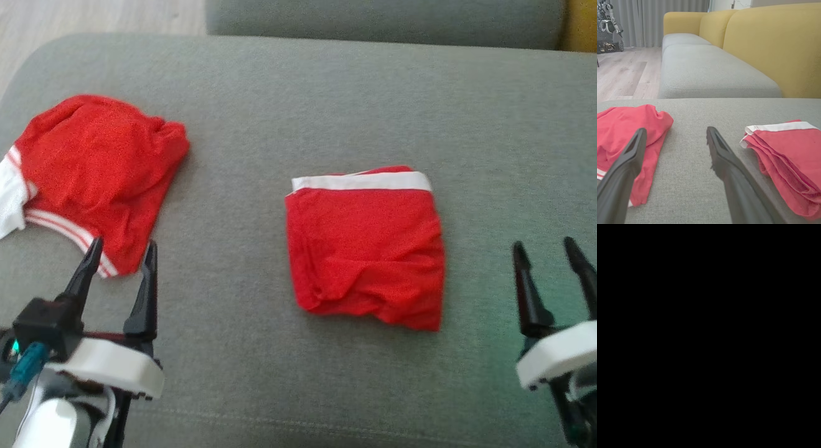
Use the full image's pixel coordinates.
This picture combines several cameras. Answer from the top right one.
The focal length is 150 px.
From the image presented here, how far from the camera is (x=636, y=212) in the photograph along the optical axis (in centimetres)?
17.7

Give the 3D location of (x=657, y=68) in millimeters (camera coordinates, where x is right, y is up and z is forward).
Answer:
(-687, 602, 1995)

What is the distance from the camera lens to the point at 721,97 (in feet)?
2.262

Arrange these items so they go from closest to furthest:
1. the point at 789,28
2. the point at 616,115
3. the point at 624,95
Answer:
the point at 616,115 → the point at 789,28 → the point at 624,95

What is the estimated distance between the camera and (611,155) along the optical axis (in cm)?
20.3

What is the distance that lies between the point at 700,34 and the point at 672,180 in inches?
105.82

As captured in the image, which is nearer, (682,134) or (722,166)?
(722,166)

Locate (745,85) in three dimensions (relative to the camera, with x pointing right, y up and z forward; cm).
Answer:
(15.4, 11.6, 72.0)

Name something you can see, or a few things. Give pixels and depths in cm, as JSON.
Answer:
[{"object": "crumpled garment", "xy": [616, 127], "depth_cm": 23.3}, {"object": "yellow backrest", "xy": [803, 47], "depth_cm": 72.7}, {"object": "folded garment", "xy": [803, 159], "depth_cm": 24.5}]

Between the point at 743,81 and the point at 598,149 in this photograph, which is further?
the point at 743,81

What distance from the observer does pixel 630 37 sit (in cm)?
316.5

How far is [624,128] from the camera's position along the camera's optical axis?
0.752ft

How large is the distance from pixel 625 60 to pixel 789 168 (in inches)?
103.45

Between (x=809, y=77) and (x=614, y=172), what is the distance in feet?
2.686

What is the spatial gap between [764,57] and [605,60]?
2317 mm

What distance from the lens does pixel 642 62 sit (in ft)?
7.149

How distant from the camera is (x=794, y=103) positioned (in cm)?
51.3

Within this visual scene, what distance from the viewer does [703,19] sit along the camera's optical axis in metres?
2.364
